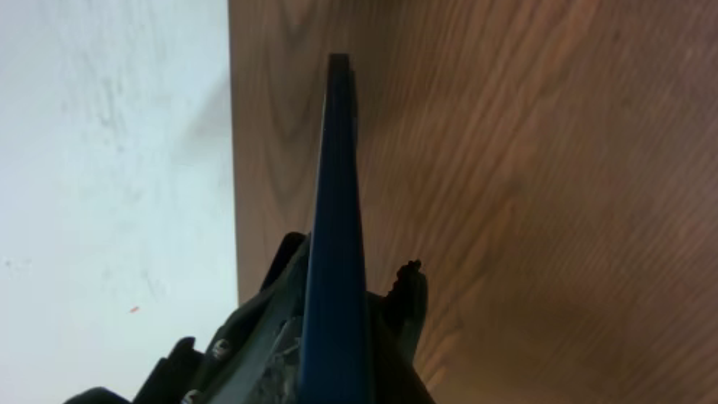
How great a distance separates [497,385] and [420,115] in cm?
27.3

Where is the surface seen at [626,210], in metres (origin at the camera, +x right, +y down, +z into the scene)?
(0.172, 0.005, 0.314)

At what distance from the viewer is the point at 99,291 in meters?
0.54

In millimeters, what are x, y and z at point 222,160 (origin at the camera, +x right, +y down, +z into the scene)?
(-176, -54, 591)

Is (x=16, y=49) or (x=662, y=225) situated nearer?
(x=662, y=225)

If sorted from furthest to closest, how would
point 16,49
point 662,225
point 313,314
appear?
point 16,49 > point 662,225 > point 313,314

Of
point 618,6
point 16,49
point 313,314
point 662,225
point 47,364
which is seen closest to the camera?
point 313,314

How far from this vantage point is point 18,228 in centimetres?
43.1

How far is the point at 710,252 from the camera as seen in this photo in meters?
0.29

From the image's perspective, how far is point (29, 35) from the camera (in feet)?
1.18

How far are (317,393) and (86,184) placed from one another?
1.587ft

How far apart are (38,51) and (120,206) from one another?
19.1 centimetres

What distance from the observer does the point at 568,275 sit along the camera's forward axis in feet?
1.19

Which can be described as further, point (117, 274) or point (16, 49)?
point (117, 274)

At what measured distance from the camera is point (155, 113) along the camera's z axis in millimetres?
484

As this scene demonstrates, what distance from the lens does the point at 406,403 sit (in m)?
0.07

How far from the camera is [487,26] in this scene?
0.32m

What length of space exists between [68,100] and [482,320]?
42.9 cm

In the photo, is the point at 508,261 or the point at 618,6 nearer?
the point at 618,6

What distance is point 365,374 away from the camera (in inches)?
2.76

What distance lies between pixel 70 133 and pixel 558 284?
447 mm

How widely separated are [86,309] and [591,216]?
54.1 cm

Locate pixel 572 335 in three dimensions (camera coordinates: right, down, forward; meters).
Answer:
(0.167, 0.105, 0.382)
